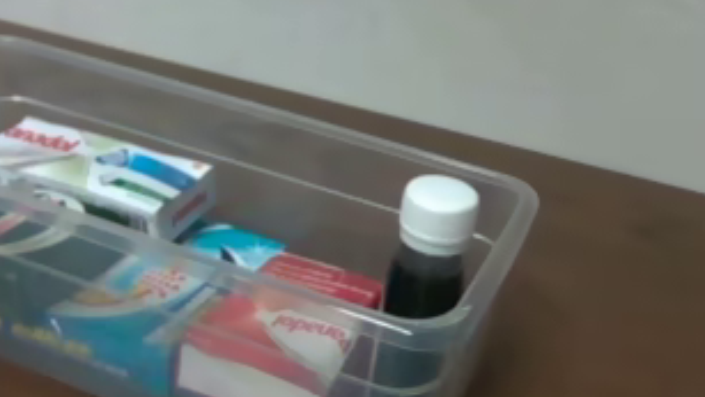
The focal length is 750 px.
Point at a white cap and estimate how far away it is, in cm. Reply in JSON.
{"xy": [439, 200], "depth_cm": 28.2}
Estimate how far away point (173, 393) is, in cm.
30.4
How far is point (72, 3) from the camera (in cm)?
68.2
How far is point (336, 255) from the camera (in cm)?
38.9
